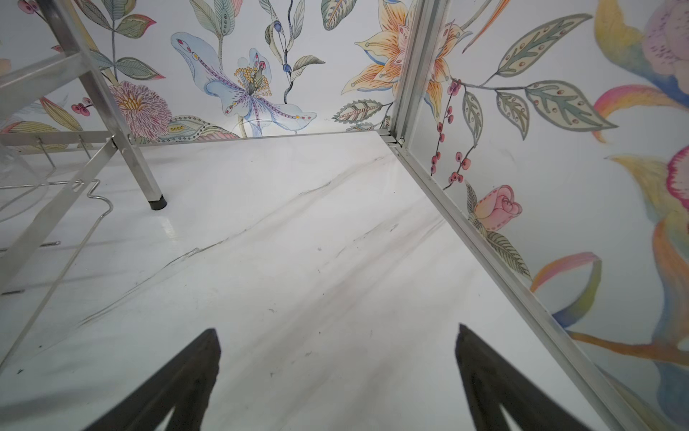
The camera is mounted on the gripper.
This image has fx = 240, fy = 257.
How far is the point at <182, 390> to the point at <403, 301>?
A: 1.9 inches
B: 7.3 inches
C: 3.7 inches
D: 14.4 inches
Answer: B
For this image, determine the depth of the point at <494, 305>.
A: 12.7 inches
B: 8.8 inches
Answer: B
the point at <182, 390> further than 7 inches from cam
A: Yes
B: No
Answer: B
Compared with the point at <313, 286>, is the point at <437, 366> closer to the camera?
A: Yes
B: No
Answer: A
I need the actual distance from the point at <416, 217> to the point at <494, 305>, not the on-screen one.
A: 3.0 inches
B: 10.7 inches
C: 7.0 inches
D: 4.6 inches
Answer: D
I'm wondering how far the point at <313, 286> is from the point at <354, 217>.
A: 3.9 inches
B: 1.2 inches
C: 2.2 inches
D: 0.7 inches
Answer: A
